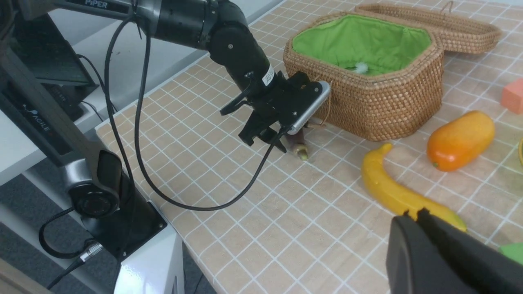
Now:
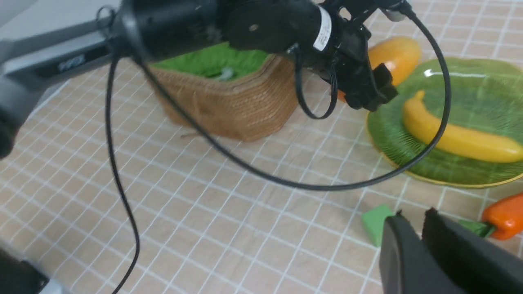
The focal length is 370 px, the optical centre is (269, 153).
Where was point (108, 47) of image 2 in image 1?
moved
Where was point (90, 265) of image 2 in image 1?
[206, 220]
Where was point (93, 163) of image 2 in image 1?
[219, 131]
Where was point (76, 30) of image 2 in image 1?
moved
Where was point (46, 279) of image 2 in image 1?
[165, 223]
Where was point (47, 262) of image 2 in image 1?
[167, 209]
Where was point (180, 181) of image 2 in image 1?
[297, 164]
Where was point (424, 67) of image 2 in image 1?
out of view
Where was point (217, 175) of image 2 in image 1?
[335, 167]
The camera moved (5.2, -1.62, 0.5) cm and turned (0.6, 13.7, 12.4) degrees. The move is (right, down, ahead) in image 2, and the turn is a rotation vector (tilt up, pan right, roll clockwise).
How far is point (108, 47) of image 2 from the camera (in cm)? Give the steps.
In image 1: it moved, so can't triangulate
Estimated depth ≈ 31.3 cm
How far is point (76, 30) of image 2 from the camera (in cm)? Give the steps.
In image 1: it moved, so can't triangulate
Estimated depth ≈ 31.3 cm
